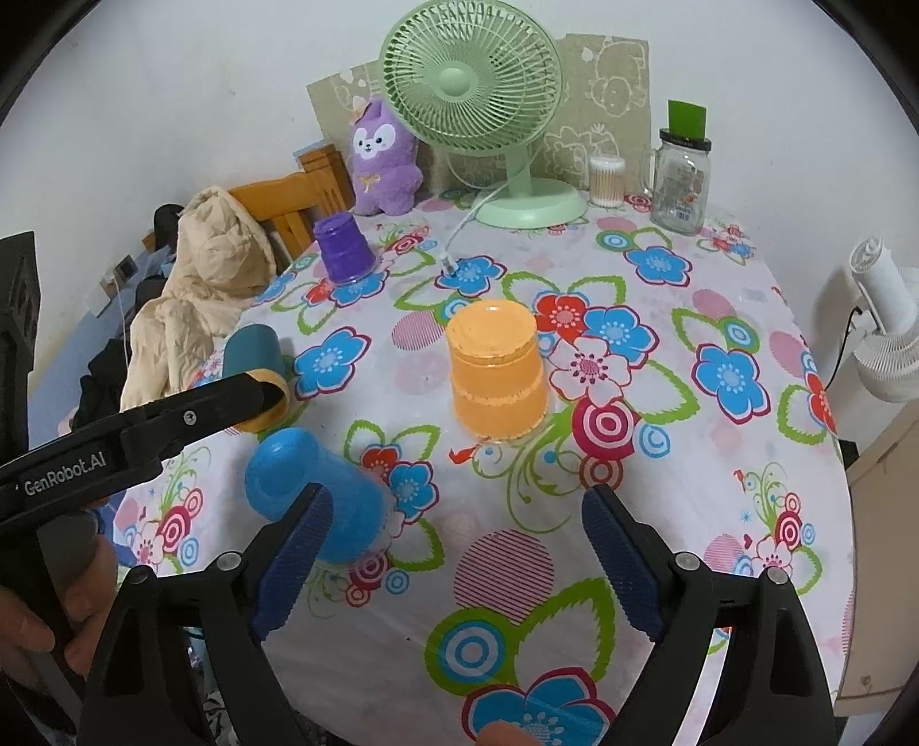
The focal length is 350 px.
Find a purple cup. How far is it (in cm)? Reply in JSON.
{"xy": [343, 248], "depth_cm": 38.6}
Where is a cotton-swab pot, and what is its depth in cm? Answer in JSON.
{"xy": [607, 181], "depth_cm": 41.3}
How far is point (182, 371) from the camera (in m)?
0.438
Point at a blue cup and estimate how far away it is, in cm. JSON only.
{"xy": [356, 509], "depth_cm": 17.9}
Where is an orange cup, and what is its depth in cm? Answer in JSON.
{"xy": [497, 370], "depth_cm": 19.4}
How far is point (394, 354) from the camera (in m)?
0.320
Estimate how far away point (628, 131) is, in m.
0.392
